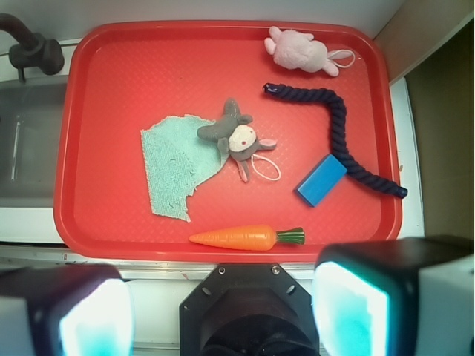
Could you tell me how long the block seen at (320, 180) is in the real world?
About 0.063 m.

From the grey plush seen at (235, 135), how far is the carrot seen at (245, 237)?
Close to 0.112 m.

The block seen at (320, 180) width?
I'd estimate 0.031 m.

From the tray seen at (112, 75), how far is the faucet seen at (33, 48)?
Close to 0.099 m.

